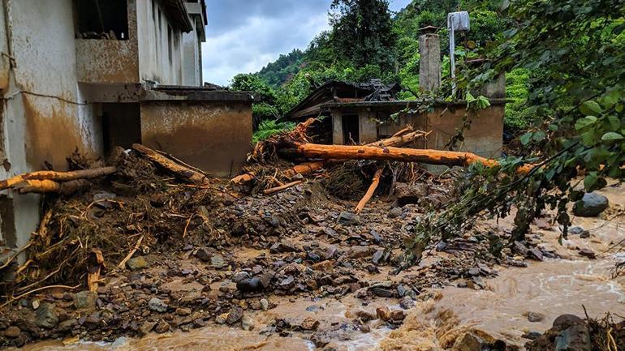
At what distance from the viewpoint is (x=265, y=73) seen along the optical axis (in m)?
53.1

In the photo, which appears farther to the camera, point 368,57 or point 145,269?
point 368,57

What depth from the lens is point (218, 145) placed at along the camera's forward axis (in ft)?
29.8

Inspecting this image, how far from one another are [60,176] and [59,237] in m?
0.91

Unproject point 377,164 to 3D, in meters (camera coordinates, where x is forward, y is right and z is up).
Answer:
(11.36, 1.68, 0.30)

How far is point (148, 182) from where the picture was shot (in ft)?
25.7

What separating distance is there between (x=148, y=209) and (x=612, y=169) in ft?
22.8

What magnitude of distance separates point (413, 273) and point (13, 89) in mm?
5793

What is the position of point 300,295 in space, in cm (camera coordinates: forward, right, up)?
(562, -15, -155)

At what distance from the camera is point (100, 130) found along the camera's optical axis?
9062 mm

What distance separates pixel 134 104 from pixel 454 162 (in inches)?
285

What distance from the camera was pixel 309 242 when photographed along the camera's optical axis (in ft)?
24.8

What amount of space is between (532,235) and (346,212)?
11.6 feet

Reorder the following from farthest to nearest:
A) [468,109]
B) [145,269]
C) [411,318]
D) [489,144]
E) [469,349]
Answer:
[489,144], [145,269], [411,318], [469,349], [468,109]

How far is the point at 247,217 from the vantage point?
778cm

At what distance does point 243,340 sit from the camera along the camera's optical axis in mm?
4586

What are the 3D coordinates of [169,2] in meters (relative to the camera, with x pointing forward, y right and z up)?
(12.47, -4.08, 4.95)

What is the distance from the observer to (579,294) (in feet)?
18.5

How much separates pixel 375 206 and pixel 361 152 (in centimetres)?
134

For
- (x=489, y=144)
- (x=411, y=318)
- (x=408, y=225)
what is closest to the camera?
(x=411, y=318)

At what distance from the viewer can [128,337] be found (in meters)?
4.68

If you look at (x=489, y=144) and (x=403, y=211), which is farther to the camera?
(x=489, y=144)

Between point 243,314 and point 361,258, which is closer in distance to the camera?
point 243,314
